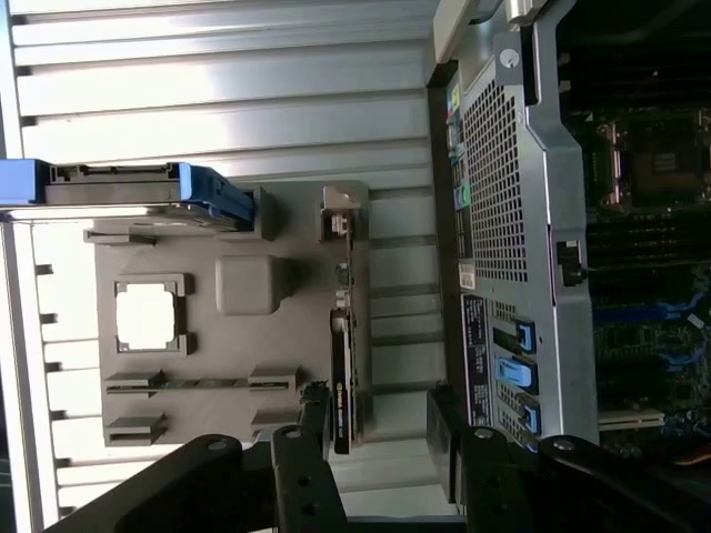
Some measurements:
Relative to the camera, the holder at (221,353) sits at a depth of 349 millimeters.
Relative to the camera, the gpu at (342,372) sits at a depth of 277 millimeters.
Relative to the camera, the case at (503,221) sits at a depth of 243 millimeters.
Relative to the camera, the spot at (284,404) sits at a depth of 350 millimeters.
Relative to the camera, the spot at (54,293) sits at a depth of 354 millimeters.
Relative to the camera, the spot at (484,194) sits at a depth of 269 millimeters.
